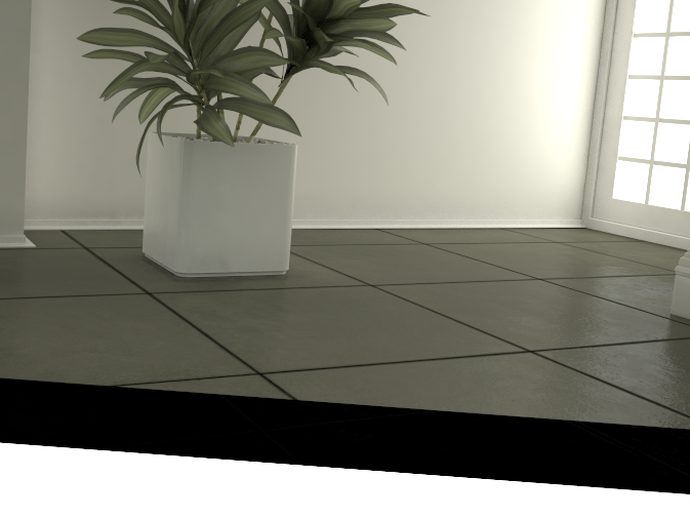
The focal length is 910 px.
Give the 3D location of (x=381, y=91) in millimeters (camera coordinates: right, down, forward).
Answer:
(101, -458, 2474)

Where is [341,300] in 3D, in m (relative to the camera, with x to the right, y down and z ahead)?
(-0.01, 0.10, 2.21)

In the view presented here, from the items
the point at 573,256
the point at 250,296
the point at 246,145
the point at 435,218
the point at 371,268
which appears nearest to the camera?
the point at 250,296

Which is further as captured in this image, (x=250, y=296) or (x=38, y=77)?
(x=38, y=77)

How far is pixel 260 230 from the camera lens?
7.84 ft

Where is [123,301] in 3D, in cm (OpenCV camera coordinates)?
(-50, 9, 201)

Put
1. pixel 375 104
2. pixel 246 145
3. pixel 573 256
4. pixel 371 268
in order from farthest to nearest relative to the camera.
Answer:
pixel 375 104, pixel 573 256, pixel 371 268, pixel 246 145

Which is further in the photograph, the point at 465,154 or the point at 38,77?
the point at 465,154

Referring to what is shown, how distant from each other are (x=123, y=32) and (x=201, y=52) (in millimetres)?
211

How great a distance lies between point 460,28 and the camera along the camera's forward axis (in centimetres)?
354

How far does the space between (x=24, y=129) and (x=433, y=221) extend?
5.62ft

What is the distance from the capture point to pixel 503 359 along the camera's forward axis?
1.82 m

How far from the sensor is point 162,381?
4.91 ft

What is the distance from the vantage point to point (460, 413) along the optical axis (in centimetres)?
178

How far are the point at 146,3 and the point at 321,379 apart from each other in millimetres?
1067

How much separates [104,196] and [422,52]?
4.42 feet

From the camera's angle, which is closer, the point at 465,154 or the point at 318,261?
the point at 318,261

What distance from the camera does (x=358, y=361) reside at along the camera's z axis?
171cm

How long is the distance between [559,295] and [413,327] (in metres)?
0.65

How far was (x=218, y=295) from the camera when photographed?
2.14 meters

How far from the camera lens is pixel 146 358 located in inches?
63.4

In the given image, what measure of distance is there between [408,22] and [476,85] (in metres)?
0.41

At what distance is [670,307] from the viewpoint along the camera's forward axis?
2473 mm
